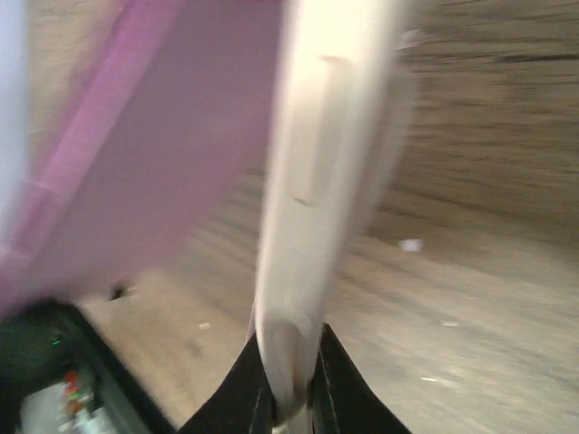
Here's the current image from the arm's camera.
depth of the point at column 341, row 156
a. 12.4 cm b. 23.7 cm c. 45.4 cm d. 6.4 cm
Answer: a. 12.4 cm
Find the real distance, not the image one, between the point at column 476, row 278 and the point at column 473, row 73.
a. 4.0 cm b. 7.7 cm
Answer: b. 7.7 cm
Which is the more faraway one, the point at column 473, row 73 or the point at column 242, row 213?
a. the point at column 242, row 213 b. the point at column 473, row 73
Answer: a. the point at column 242, row 213
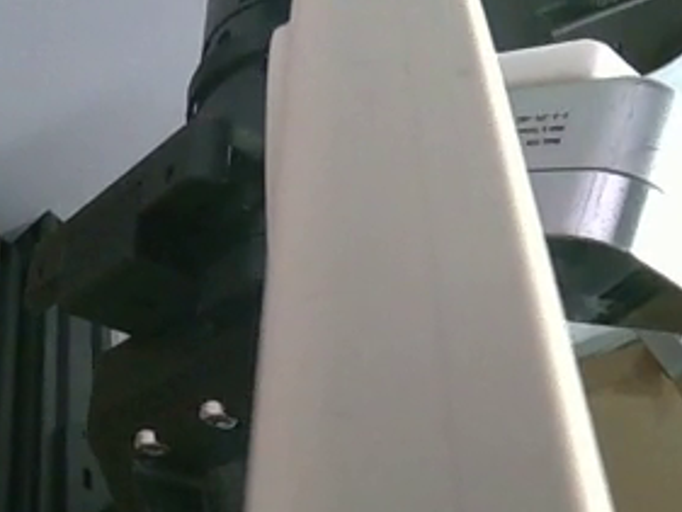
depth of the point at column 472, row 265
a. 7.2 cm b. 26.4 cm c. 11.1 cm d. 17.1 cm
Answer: a. 7.2 cm
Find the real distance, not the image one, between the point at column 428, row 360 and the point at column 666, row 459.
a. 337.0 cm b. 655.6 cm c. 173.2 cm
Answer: a. 337.0 cm
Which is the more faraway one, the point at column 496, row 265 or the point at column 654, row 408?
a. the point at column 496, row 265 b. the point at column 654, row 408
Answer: b. the point at column 654, row 408
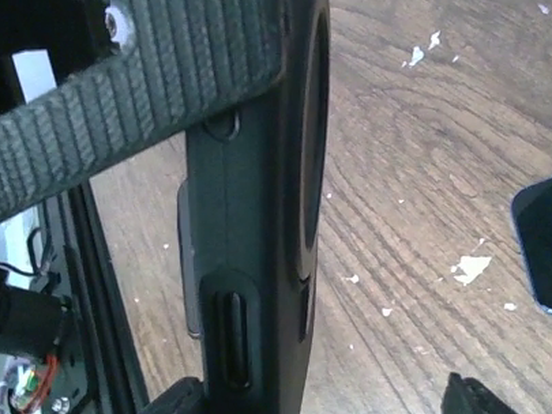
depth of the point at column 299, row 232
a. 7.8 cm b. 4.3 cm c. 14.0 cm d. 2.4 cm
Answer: a. 7.8 cm
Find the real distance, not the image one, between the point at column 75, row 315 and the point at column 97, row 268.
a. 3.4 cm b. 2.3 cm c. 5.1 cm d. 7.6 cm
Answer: c. 5.1 cm
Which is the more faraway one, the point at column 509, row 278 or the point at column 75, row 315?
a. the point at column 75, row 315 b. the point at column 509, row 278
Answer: a. the point at column 75, row 315
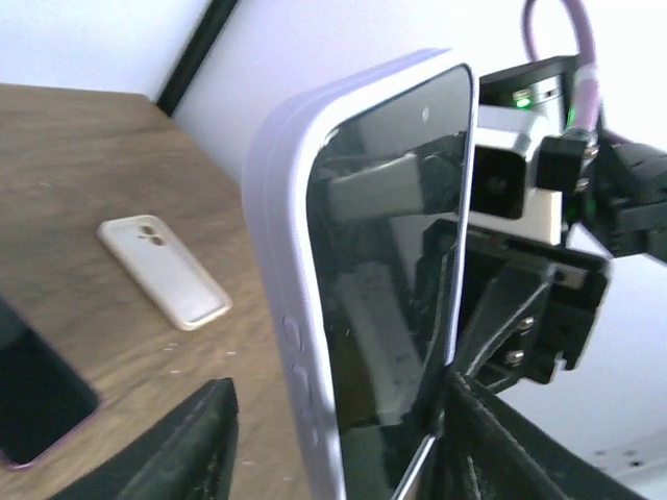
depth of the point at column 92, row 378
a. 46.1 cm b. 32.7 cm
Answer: b. 32.7 cm
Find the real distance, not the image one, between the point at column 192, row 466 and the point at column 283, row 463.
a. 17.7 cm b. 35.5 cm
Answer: b. 35.5 cm
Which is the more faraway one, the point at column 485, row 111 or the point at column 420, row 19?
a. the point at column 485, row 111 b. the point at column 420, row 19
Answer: b. the point at column 420, row 19
